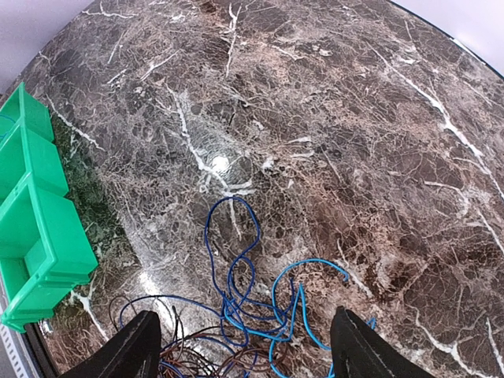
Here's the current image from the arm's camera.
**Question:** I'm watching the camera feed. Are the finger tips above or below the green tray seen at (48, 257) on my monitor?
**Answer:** In the picture, the finger tips are below the green tray seen at (48, 257).

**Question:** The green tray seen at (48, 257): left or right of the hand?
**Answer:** Left, judging by the image.

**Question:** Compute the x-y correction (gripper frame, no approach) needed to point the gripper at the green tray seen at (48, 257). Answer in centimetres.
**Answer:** Move 18.4 centimetres to the left and 5.7 centimetres down.

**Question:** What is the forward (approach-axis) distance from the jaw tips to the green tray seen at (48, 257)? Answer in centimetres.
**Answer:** About 9.1 centimetres, forward only.

